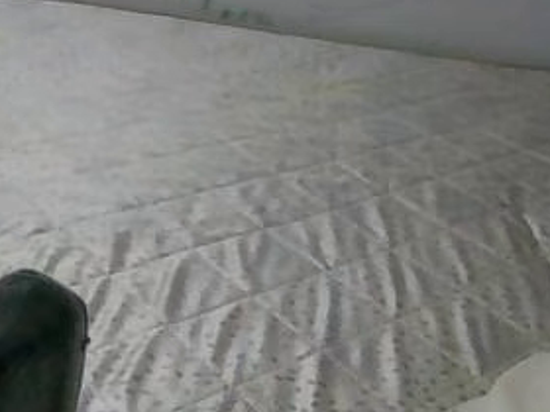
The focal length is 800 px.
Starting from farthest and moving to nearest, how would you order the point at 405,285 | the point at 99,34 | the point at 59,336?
the point at 99,34 > the point at 405,285 > the point at 59,336

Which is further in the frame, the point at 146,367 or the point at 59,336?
the point at 146,367

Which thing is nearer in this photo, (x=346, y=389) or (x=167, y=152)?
(x=346, y=389)

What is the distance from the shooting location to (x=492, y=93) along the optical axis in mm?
1256

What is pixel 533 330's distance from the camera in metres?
0.743

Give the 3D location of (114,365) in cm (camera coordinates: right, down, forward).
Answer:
(-12.9, 13.0, 63.4)

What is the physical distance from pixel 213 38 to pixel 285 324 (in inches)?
28.80

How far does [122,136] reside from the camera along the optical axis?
0.991 meters

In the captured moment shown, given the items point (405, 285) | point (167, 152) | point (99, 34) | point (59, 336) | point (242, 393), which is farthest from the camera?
point (99, 34)

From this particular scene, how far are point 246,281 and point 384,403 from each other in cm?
19.0

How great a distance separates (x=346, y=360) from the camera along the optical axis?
2.215 feet

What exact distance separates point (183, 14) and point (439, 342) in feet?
2.925

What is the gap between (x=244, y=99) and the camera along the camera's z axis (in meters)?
1.128

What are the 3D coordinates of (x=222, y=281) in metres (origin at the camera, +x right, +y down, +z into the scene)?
(-0.050, 0.073, 0.754)

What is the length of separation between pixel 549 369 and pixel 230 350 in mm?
266

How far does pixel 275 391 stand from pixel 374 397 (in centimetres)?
8.0

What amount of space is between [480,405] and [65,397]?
437mm

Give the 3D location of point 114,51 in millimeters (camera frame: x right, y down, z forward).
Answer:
(-241, -227, 1228)

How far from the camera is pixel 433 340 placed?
713mm

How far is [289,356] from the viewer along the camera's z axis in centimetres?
67.1

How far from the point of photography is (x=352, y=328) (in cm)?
71.4

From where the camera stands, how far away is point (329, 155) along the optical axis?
1007 mm

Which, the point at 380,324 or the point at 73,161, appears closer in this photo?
the point at 380,324
